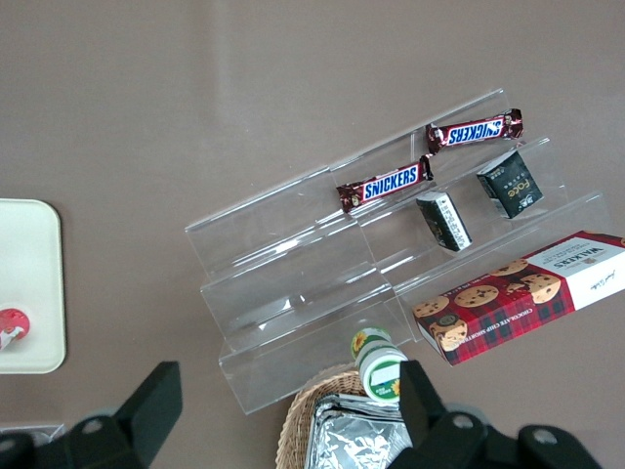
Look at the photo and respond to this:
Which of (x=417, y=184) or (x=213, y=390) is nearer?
(x=417, y=184)

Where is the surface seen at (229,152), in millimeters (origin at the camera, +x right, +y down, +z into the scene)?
(-128, -114, 561)

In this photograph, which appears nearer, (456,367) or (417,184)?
(417,184)

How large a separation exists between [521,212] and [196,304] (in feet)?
1.56

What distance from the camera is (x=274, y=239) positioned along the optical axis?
0.58 m

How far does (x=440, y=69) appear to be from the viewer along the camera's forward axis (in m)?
0.57

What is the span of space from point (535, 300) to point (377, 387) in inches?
7.30

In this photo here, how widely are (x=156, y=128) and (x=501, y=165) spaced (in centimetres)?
46.5

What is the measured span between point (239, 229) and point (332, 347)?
0.22 meters

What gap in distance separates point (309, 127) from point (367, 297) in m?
0.26

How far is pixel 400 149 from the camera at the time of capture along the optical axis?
0.57 m

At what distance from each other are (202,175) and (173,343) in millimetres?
259

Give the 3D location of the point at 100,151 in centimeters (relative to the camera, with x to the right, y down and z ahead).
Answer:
(-30.8, -11.3, 55.1)

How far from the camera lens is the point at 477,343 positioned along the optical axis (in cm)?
39.4

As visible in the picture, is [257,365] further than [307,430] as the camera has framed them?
No

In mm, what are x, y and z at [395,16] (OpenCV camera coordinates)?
(109, -306, 553)

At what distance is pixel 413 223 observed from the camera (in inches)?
23.23

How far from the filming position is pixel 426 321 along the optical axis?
457 mm

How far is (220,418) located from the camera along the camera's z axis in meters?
0.61

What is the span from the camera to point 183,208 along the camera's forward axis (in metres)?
0.56

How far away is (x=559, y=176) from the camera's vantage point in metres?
0.57
